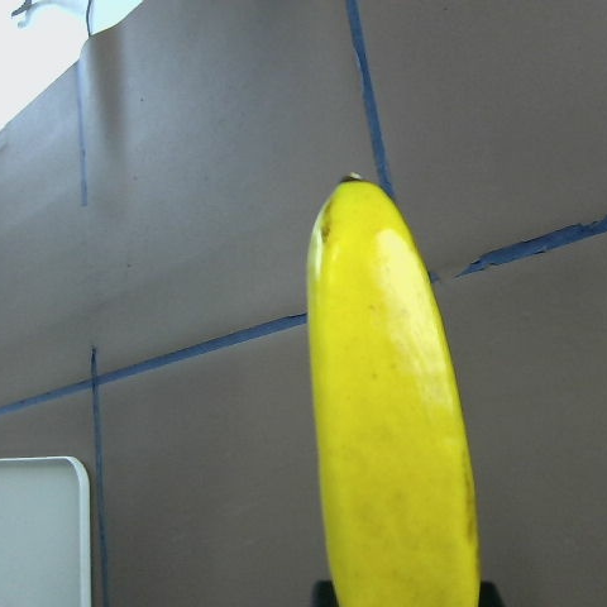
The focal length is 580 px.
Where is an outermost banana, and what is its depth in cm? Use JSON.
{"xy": [396, 486], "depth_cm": 11.9}
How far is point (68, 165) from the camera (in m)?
0.71
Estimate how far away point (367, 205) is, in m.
0.15
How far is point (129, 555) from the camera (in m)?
0.57
